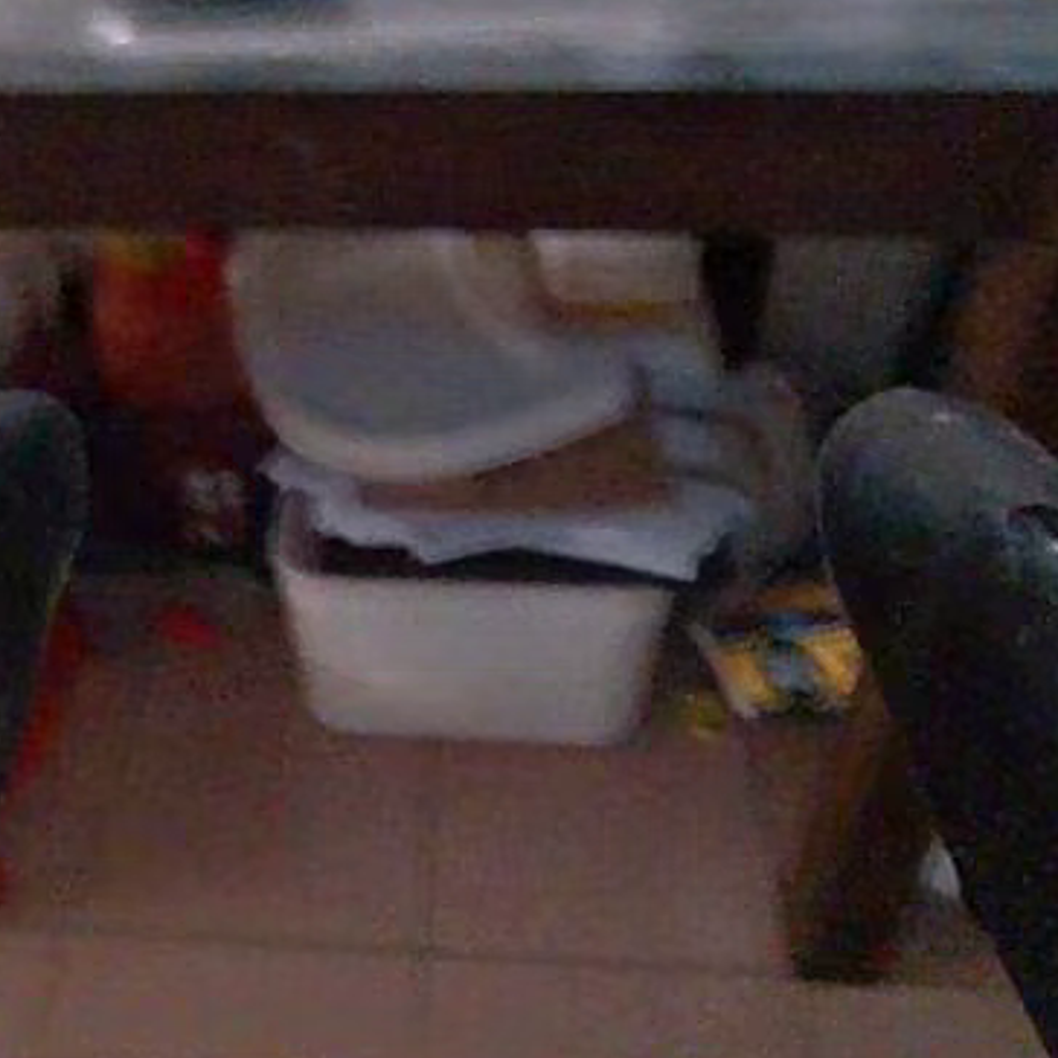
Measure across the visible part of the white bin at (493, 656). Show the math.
True size ≈ 30.8 cm
Opposite edges: (282, 603), (645, 695)
Size in pixels = √((645 - 282)² + (695 - 603)²) = 374 px
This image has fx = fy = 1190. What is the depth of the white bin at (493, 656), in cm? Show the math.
Distance from the camera = focal length · true size / size in pixels = 1190 · 30.8 / 374 = 98.0 cm
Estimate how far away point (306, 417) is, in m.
0.926
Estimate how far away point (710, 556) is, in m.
0.927
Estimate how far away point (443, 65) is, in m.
0.440
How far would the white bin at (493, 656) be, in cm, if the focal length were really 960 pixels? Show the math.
Distance from the camera = focal length · true size / size in pixels = 960 · 30.8 / 374 = 79.1 cm
